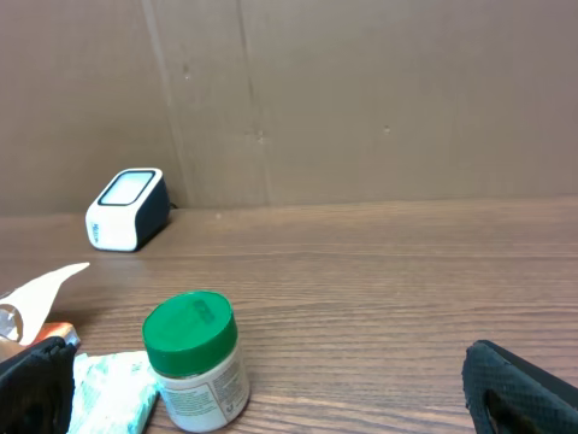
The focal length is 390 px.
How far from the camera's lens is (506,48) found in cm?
50.9

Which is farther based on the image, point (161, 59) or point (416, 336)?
point (161, 59)

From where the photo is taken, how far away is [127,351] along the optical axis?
1.241ft

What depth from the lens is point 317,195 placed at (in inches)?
25.55

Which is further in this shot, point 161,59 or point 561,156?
point 161,59

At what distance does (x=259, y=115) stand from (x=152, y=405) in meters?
0.437

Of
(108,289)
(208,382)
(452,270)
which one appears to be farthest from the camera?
(108,289)

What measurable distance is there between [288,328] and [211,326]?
0.129m

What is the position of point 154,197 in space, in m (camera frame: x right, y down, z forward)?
(-0.206, -0.030, 0.595)

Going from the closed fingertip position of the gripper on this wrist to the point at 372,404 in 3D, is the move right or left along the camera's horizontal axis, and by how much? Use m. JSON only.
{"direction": "right", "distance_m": 0.066}

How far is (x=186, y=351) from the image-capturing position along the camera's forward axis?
25.5cm

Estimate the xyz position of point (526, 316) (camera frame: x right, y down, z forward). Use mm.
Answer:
(219, 91, 363)

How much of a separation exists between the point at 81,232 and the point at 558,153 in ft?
2.462

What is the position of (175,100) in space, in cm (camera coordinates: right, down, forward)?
(-18.4, -18.7, 62.3)

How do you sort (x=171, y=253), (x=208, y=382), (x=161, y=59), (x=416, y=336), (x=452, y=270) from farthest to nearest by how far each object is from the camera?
(x=161, y=59), (x=171, y=253), (x=452, y=270), (x=416, y=336), (x=208, y=382)

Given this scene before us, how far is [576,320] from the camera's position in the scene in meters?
0.351

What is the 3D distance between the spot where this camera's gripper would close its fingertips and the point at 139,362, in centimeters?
28.7

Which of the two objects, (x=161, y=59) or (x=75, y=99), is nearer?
(x=161, y=59)

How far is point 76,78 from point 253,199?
359 millimetres

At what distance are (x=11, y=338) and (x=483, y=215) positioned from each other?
1.870 feet

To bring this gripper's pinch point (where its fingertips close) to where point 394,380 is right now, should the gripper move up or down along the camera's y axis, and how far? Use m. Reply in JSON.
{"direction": "down", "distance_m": 0.096}

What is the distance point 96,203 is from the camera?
58.1 cm

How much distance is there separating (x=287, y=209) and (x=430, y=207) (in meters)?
0.221

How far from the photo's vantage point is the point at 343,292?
428 millimetres

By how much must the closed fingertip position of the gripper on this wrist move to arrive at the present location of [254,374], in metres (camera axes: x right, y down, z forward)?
(-0.027, 0.101, 0.242)

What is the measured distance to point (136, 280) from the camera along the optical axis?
49.7cm

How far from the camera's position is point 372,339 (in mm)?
359
